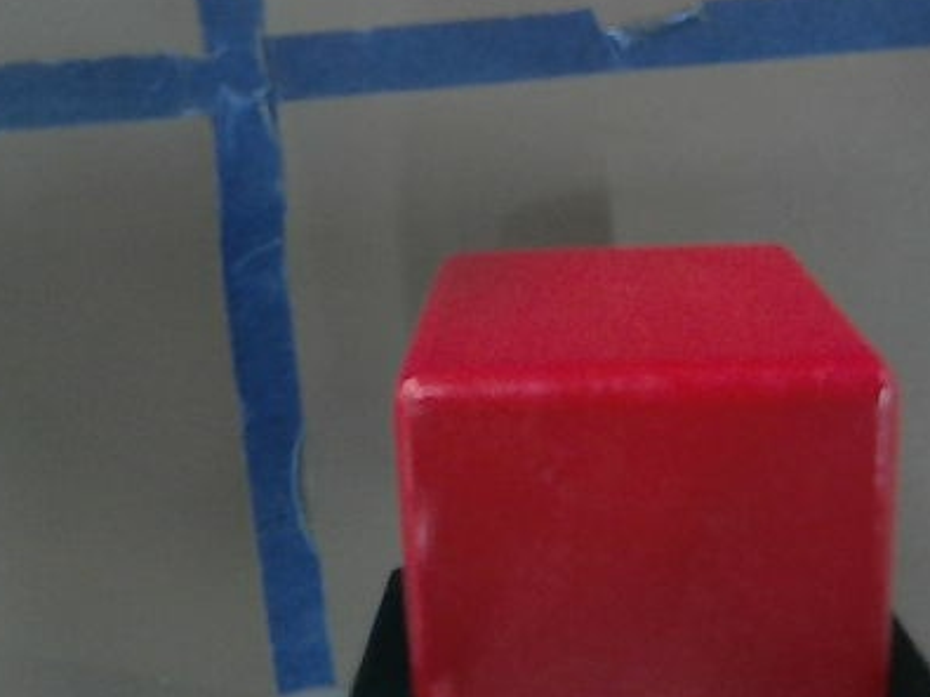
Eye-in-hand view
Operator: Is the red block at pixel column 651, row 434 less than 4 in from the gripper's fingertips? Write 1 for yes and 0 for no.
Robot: 1
